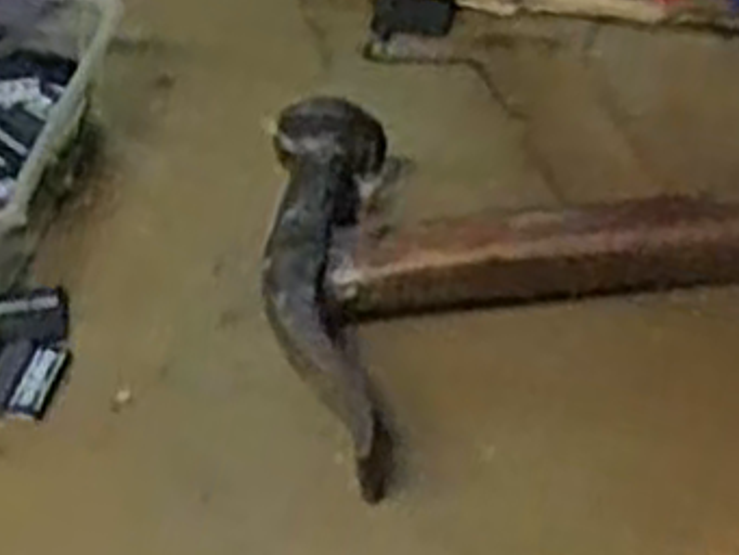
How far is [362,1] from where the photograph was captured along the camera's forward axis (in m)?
0.547

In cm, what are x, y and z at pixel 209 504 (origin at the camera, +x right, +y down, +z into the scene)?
(-4.2, 5.9, 41.9)

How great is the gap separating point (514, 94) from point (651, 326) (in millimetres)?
112

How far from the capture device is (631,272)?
0.433m

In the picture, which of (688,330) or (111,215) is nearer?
(688,330)

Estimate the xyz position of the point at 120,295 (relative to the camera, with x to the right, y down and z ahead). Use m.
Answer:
(-0.072, 0.005, 0.467)

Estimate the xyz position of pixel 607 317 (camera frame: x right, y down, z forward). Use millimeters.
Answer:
(64, 11, 432)

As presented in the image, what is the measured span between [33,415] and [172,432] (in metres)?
0.039

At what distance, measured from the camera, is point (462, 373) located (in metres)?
0.427

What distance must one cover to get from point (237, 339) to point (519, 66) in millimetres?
138

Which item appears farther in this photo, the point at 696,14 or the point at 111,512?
the point at 696,14

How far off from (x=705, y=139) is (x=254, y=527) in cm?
18.3

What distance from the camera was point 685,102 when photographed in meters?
0.499

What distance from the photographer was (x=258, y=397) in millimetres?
435

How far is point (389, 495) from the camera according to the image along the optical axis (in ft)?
1.340

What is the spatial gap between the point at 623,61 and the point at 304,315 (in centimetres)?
15.4

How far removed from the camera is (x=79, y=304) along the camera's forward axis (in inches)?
18.37

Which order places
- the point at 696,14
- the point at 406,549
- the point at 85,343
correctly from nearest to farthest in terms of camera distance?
the point at 406,549
the point at 85,343
the point at 696,14

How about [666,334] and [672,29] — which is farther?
[672,29]

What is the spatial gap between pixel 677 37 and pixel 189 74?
16.2cm

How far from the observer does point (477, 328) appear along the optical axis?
1.431ft

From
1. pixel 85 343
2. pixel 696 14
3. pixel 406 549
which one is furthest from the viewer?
pixel 696 14

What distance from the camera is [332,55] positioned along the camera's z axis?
21.23 inches
